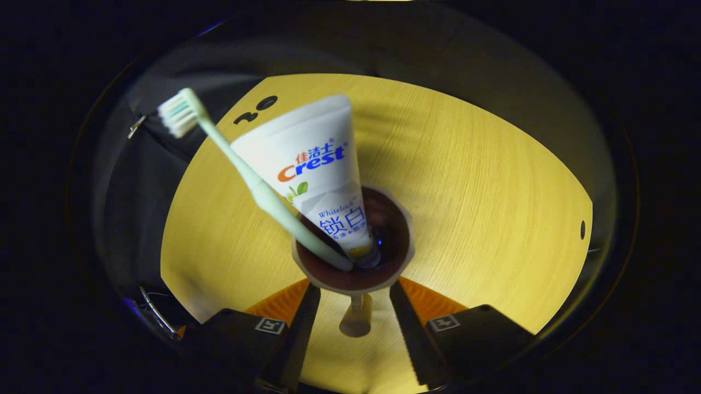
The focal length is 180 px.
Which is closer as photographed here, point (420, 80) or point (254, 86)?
point (420, 80)

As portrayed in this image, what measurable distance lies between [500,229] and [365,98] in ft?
1.068

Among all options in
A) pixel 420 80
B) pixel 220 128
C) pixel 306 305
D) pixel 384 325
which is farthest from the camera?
pixel 220 128

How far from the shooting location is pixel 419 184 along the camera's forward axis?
213 millimetres

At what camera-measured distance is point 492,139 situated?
0.215m

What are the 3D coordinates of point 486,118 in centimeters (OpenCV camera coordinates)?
(25.6, -18.0, 22.6)

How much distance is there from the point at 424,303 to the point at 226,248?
0.286m

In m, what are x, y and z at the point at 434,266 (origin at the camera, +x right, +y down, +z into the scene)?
(0.100, 0.089, 0.183)

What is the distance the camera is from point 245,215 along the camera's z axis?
9.27 inches

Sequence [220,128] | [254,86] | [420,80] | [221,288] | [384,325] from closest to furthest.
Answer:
1. [384,325]
2. [221,288]
3. [420,80]
4. [220,128]
5. [254,86]

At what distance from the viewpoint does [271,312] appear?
75 mm

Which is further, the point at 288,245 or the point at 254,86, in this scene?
the point at 254,86

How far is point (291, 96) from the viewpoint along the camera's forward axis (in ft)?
0.984

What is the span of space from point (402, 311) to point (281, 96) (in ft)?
1.489

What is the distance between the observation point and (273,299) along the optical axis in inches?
3.64

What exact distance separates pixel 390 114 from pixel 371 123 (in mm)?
39

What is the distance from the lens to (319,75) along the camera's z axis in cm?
30.9

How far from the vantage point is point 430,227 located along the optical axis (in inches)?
7.74

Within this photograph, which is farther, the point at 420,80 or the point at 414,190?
the point at 420,80

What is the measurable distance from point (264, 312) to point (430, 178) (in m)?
0.233

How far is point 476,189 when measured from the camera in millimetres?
199

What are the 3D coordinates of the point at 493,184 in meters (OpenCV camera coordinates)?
(0.209, -0.030, 0.197)

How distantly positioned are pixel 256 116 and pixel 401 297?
423 mm
